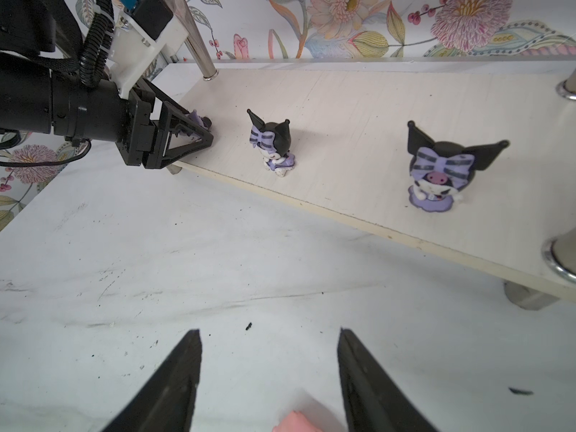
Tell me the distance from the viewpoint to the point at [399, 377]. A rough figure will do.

I'd say 21cm.

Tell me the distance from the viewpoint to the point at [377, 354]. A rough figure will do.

I'd say 22cm.

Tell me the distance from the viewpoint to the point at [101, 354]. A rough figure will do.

I'd say 28cm.

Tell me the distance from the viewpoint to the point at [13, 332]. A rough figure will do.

I'd say 32cm.

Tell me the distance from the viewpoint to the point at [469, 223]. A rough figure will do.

I'd say 19cm.

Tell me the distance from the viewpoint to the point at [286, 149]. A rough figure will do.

I'd say 23cm.

